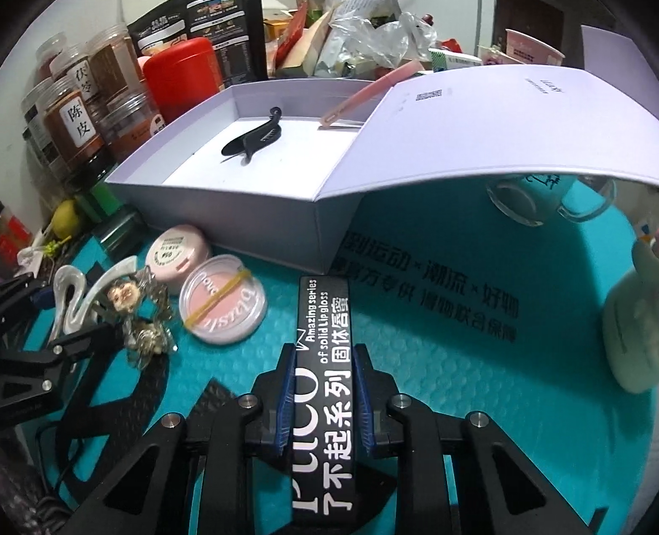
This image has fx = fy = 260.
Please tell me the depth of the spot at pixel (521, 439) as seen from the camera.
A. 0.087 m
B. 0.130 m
A
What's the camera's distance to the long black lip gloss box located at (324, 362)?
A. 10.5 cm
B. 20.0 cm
A
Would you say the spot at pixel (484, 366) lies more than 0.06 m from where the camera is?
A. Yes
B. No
A
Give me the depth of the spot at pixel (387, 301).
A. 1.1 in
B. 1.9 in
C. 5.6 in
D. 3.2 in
C
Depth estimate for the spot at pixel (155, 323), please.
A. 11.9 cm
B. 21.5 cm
A
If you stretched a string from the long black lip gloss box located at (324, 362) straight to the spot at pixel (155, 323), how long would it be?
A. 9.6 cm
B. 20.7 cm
A
